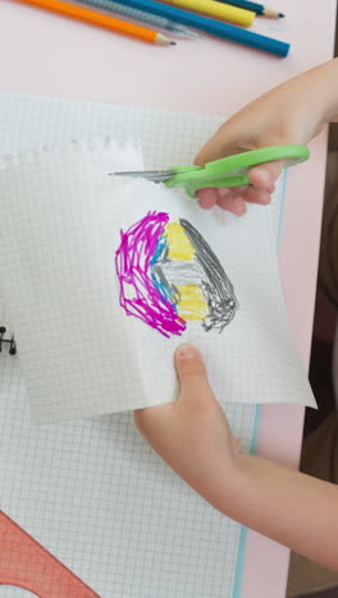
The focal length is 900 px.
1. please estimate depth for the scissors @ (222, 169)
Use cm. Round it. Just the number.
59
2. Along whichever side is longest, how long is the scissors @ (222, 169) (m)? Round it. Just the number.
0.13
